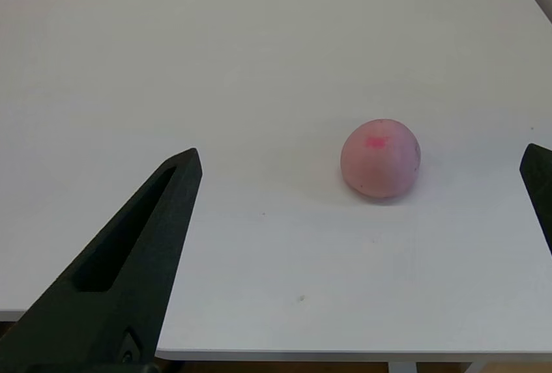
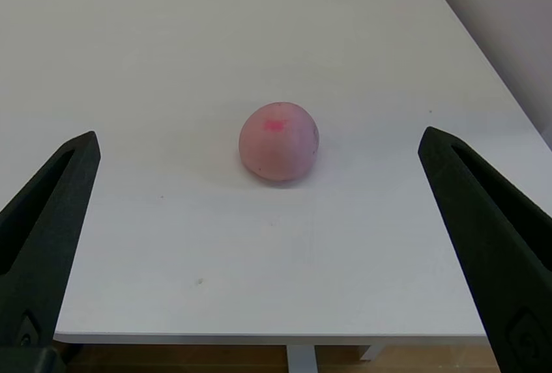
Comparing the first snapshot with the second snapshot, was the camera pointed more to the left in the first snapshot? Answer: yes
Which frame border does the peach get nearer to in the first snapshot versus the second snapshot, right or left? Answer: right
